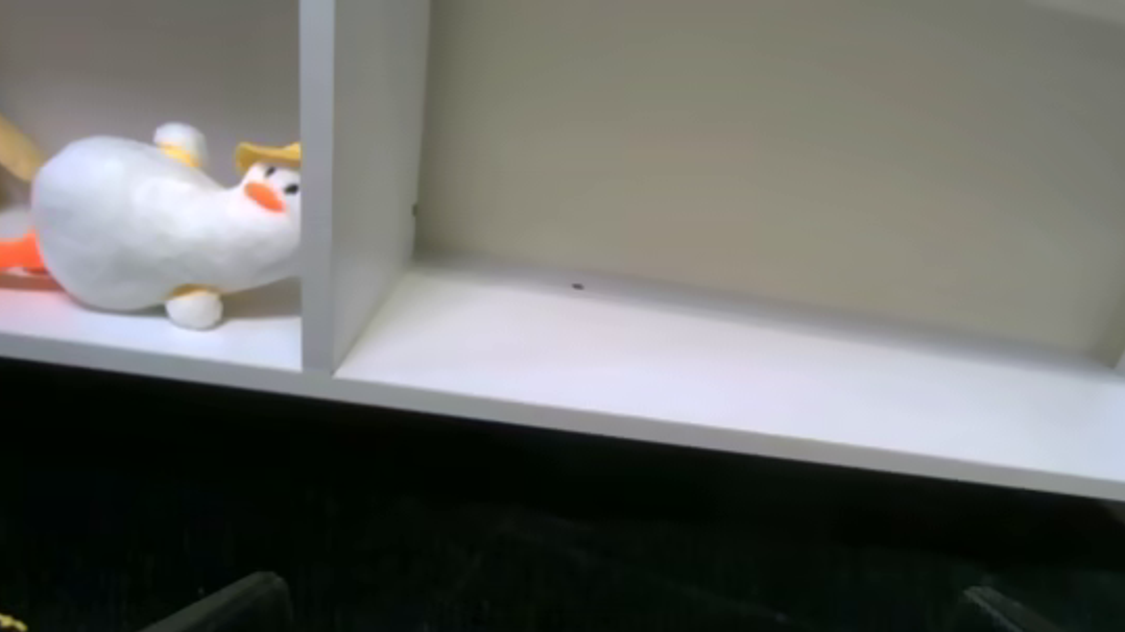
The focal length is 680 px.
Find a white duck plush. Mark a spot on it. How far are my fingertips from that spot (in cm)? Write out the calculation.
Where the fingertips would meet: at (627, 584), depth ≈ 9.8 cm
White duck plush: at (155, 220), depth ≈ 27.5 cm
Forward = object depth - fingertip depth = 27.5 - 9.8 = 17.7 cm
Right of the fingertips ≈ -19.1 cm
Down from the fingertips ≈ -9.5 cm
Straight-line distance = √(forward² + right² + down²) = √(17.7² + (-19.1)² + (-9.5)²) = 27.7 cm
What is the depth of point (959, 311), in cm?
50.4
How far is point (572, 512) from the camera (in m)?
0.370
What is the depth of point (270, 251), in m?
0.288
